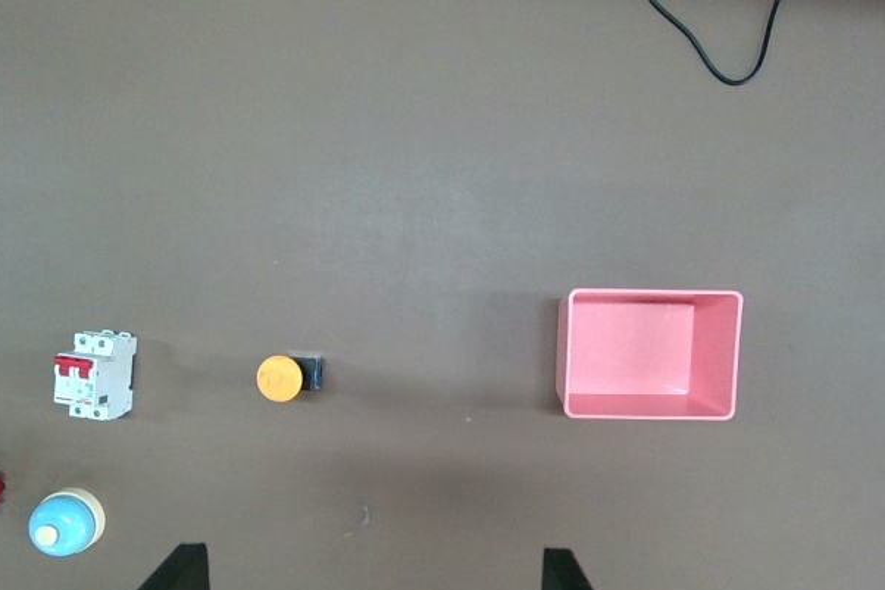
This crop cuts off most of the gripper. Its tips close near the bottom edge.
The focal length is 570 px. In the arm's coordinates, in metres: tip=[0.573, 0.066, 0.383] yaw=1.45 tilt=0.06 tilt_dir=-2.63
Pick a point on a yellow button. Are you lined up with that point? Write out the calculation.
Yellow button: at (278, 375)
Going straight down, the gripper lands at: (416, 388)
Error right in the picture ≈ -0.111 m
Error up in the picture ≈ 0.022 m
Picture right, in the arm's axes = (cos(yaw), sin(yaw)) = (cos(1.45), sin(1.45)) = (0.121, 0.993)
Picture up, in the arm's axes = (-sin(yaw), cos(yaw)) = (-0.993, 0.121)
Move = error right × picture right + error up × picture up = -0.111 × (0.121, 0.993) + 0.022 × (-0.993, 0.121) = (-0.035, -0.108) m
Goal = tip + move = (0.573, 0.066) + (-0.035, -0.108) = (0.538, -0.042) m
Distance to move = √((-0.035)² + (-0.108)²) = 0.114 m
Lined up (within 0.02 m)? 0.114 ≥ 0.02, so no
